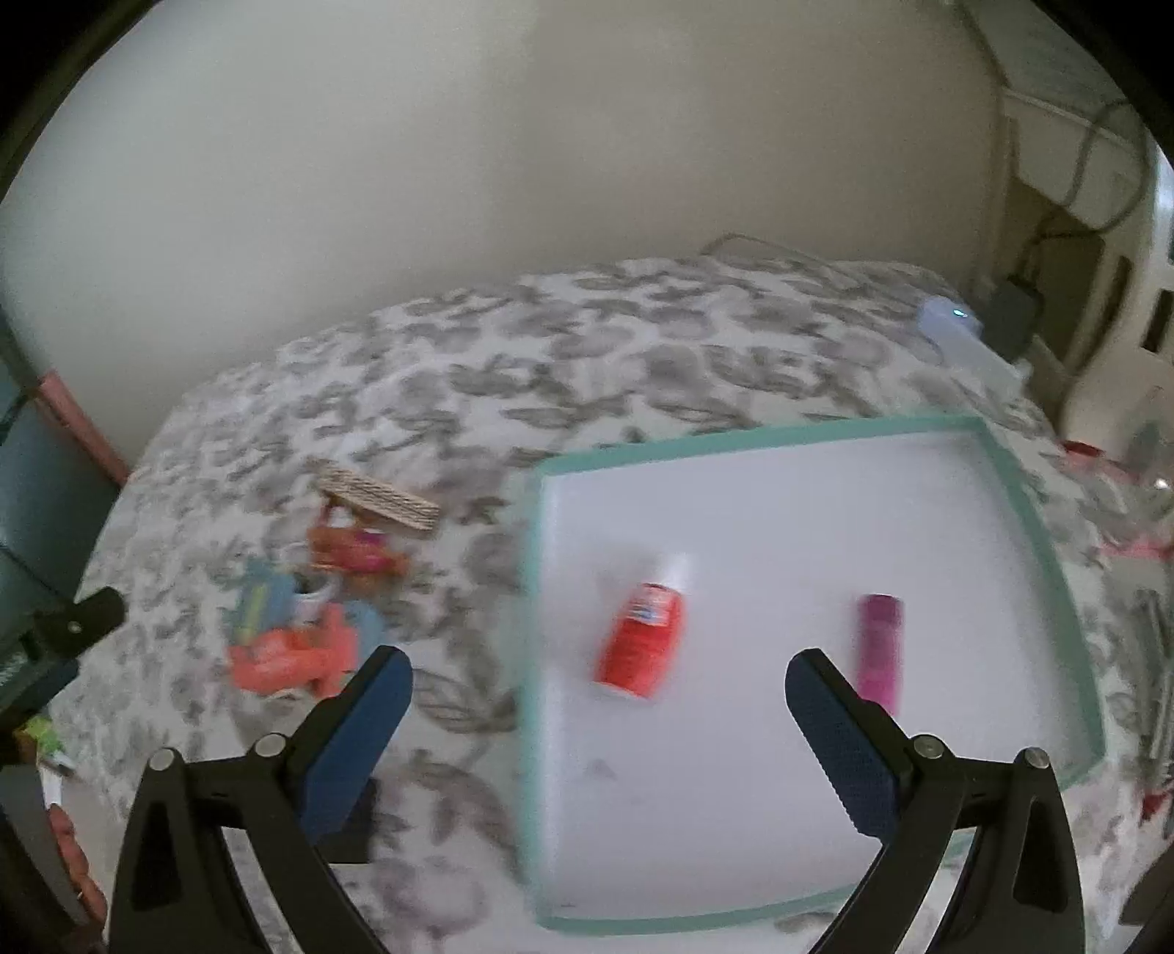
distance from the white tray at (x=771, y=440) to the pink lighter at (x=879, y=654) is roughly 5.0 inches
Side to side, the width of the red bottle at (x=644, y=643) is about 1.1 inches.
The camera sees the red bottle at (x=644, y=643) at a depth of 7.4 inches.
